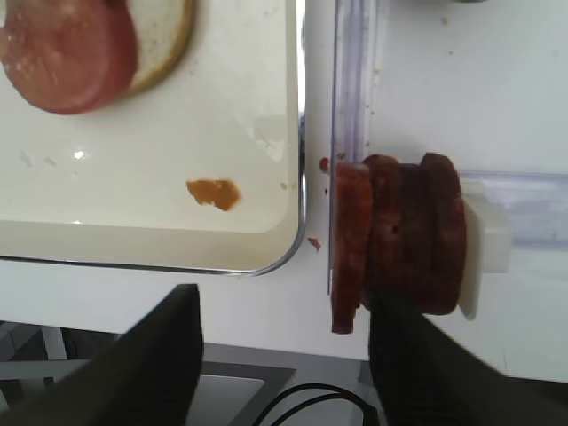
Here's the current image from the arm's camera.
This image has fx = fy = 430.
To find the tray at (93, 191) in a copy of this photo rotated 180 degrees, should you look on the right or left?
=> right
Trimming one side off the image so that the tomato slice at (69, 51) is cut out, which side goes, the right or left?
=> left
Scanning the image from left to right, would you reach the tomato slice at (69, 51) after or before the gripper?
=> before
